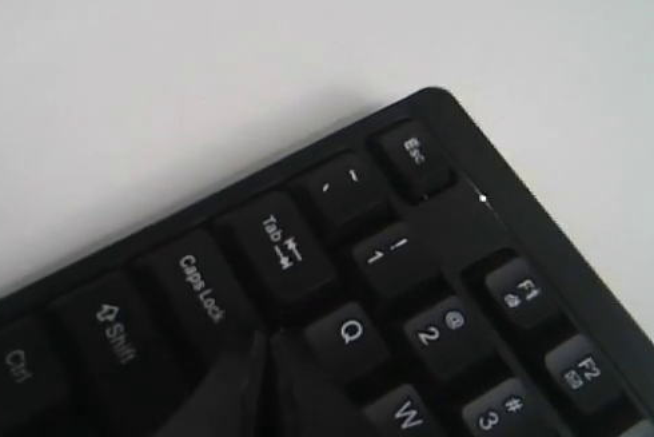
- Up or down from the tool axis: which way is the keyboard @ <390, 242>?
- The gripper should go up.
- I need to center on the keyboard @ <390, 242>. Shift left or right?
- Right for the keyboard @ <390, 242>.
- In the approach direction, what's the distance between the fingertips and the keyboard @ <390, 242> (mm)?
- 30 millimeters.
